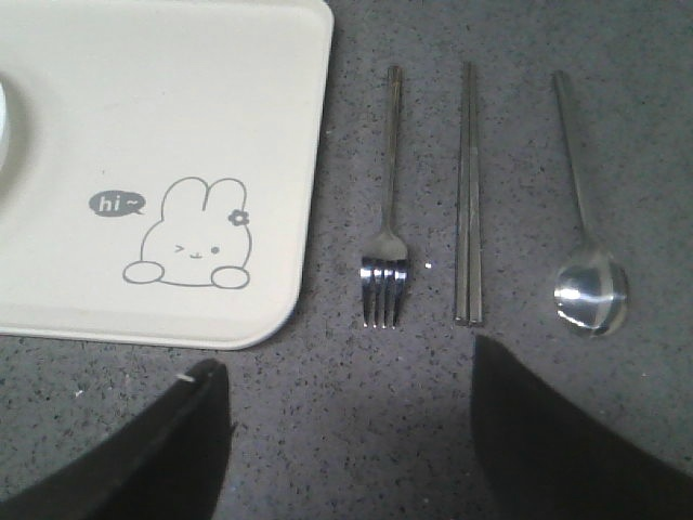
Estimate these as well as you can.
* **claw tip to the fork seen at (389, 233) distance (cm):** 18
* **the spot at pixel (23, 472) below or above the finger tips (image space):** below
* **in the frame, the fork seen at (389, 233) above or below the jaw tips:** above
